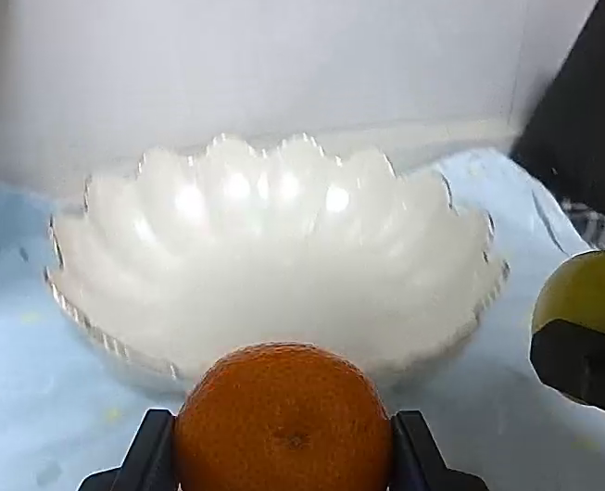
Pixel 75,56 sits 383 mm from the camera.
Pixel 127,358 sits 248 mm from the camera.
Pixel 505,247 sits 471 mm from the camera.
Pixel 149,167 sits 427 mm from the camera.
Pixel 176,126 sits 453 mm from the camera.
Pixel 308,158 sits 467 mm from the camera.
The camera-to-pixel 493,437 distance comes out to 296 mm.
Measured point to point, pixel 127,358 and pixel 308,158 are 266 mm apart.
